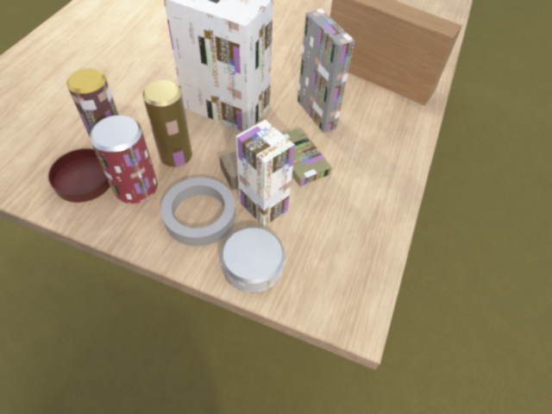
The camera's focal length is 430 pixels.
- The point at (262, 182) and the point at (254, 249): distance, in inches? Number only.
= 4
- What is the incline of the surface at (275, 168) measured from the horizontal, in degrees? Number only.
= 90
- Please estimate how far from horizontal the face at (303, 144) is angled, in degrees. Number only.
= 0
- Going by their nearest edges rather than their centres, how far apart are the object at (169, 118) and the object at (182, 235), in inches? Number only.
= 2
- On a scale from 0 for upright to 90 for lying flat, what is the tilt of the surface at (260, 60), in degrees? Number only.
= 0
